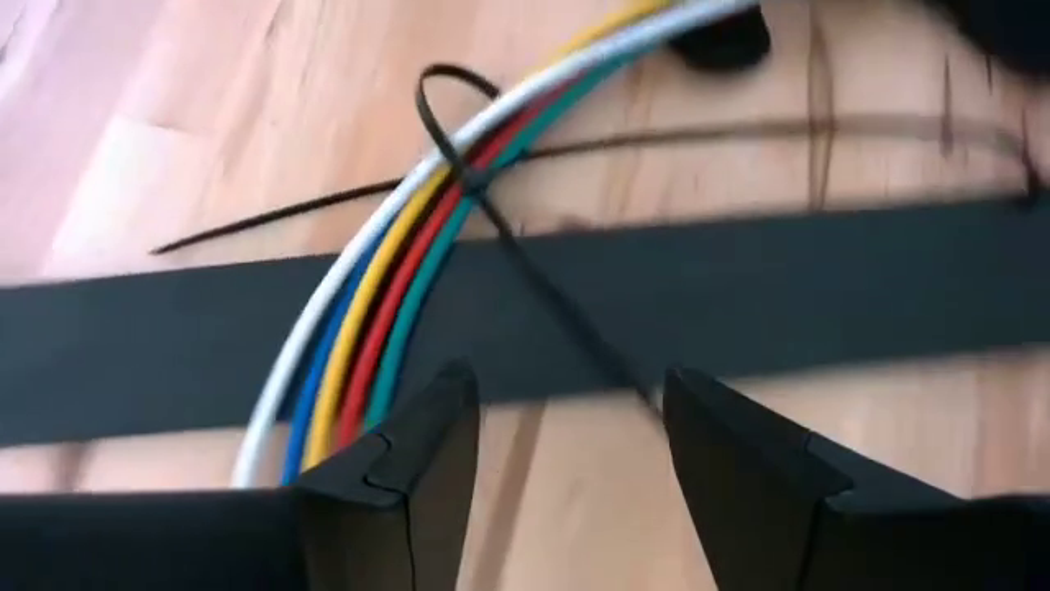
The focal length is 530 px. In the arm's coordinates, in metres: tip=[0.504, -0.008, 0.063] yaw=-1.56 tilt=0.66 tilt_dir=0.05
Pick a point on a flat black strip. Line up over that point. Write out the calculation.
Flat black strip: pixel (788, 296)
Where the gripper would land: (568, 418)
Error right in the picture ≈ 0.067 m
Error up in the picture ≈ 0.034 m
Picture right, in the arm's axes = (cos(yaw), sin(yaw)) = (cos(-1.56), sin(-1.56)) = (0.011, -1.000)
Picture up, in the arm's axes = (-sin(yaw), cos(yaw)) = (1.000, 0.011)
Move = error right × picture right + error up × picture up = 0.067 × (0.011, -1.000) + 0.034 × (1.000, 0.011) = (0.035, -0.067) m
New position = tip + move = (0.504, -0.008) + (0.035, -0.067) = (0.539, -0.075) m
Length of the move = √(0.035² + (-0.067)²) = 0.076 m
Already lined up (within 0.02 m)? 0.076 ≥ 0.02, so no
